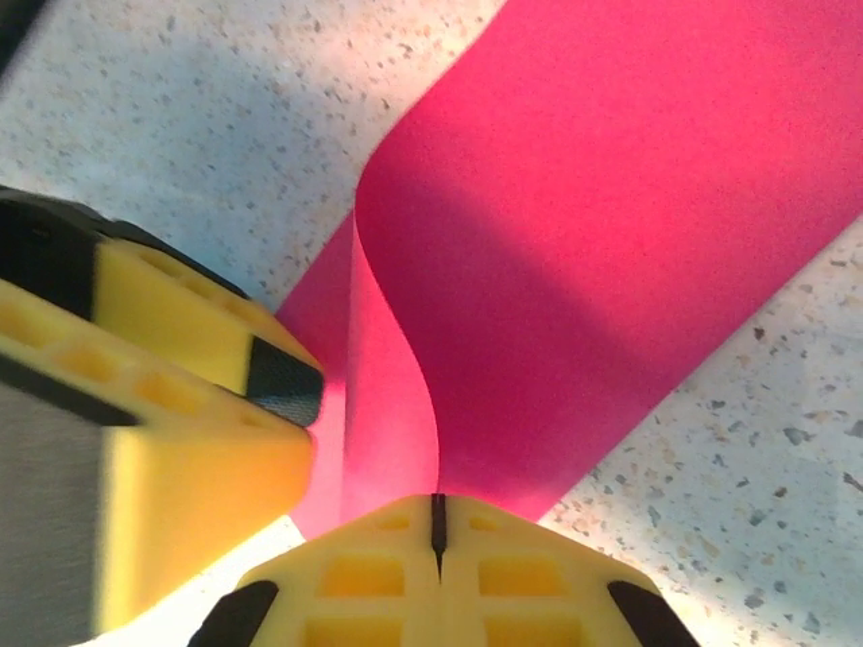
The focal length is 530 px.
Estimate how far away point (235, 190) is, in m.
0.176
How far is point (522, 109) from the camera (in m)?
0.131
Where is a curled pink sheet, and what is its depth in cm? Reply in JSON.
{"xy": [622, 171], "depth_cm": 12.0}
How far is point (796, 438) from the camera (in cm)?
10.3
